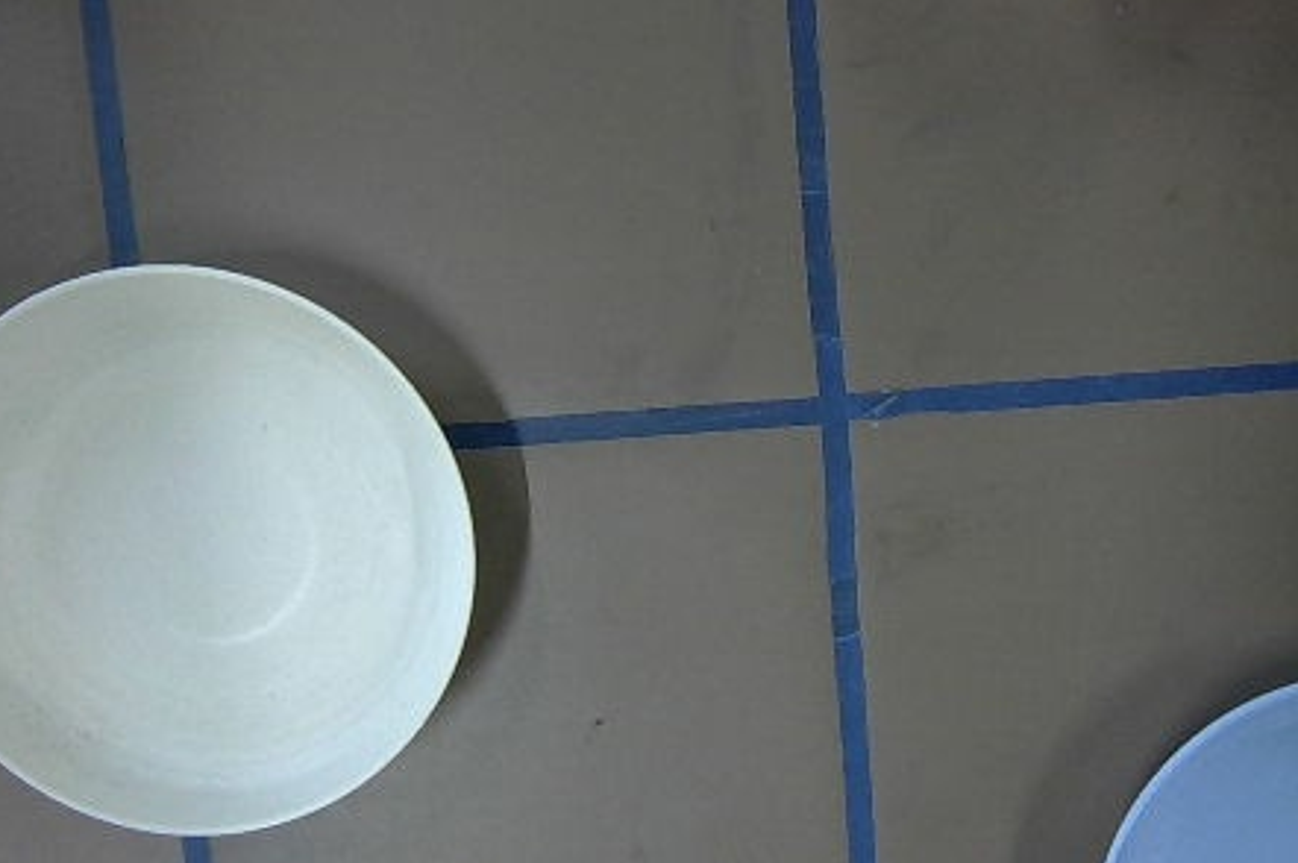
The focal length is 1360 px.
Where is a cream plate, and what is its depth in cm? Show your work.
Position in the image: (180, 550)
Edge pixels: (183, 265), (183, 835)
Span in pixels = 835 - 265 = 570 px
Real span ≈ 20.3 cm
Depth = focal length * real span / span in pixels = 1360 * 20.3 / 570 = 48.4 cm
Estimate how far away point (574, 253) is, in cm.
48.2
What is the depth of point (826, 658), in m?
0.500
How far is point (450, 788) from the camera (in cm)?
50.4
